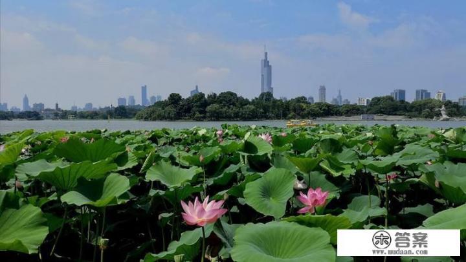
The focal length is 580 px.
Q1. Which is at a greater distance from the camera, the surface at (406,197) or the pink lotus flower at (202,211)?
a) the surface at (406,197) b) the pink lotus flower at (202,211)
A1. a

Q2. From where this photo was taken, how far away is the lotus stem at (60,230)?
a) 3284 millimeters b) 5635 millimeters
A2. a

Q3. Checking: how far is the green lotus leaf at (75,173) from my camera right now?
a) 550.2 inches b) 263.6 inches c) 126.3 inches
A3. c

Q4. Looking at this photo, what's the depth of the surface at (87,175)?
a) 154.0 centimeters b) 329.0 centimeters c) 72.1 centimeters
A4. b

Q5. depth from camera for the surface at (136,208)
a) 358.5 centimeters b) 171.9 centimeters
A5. a

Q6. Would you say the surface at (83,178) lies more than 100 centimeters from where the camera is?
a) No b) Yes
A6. b

